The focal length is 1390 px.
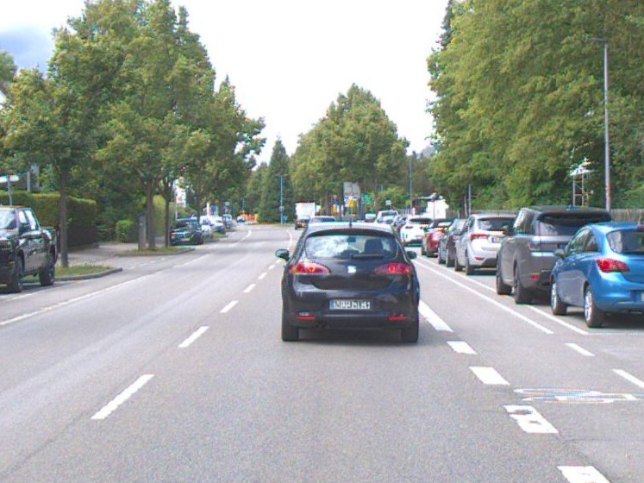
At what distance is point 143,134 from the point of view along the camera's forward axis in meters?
59.9

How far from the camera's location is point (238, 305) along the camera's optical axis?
24252 millimetres

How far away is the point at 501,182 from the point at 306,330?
173 ft

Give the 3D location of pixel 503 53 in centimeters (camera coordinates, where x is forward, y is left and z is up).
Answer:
(4326, -570, 560)

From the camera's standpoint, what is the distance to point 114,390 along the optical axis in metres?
12.5

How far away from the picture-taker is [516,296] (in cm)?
2700

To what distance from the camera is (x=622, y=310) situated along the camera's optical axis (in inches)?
802

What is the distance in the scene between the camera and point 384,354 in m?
15.8

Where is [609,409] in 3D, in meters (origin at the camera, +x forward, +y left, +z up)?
(11.41, -2.37, -1.32)

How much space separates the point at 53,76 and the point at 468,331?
25.7 m

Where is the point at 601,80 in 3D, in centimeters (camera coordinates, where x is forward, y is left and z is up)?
(4218, -853, 469)

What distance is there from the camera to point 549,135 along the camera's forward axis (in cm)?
4123

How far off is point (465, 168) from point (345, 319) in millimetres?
60123

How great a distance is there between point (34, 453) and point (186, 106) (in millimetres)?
52710

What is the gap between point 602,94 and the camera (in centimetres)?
4131

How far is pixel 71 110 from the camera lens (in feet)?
136

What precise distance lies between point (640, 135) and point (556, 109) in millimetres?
3799
